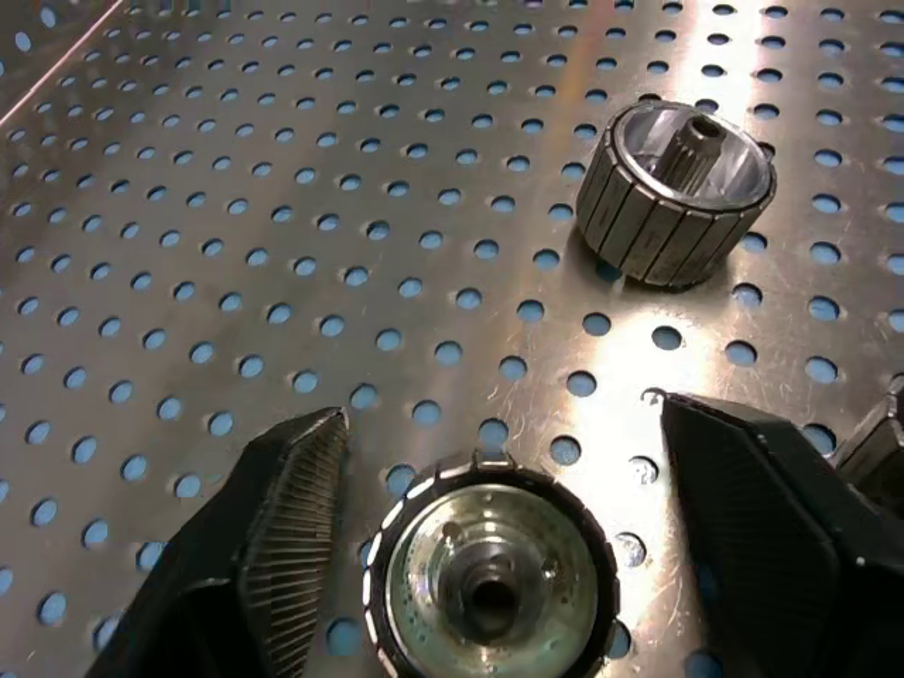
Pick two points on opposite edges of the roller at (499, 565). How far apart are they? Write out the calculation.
Actual size ≈ 3.7 cm
Opposite edges: (367, 565), (612, 565)
Size in pixels = 612 - 367 = 245 px
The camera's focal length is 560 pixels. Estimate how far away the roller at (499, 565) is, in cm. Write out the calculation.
Distance from the camera = focal length · actual size / size in pixels = 560 · 3.7 / 245 = 8.5 cm
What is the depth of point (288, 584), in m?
0.079
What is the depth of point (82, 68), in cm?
20.8
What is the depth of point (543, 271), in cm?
13.5
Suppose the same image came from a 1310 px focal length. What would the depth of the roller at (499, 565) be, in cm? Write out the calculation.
Distance from the camera = focal length · actual size / size in pixels = 1310 · 3.7 / 245 = 19.8 cm
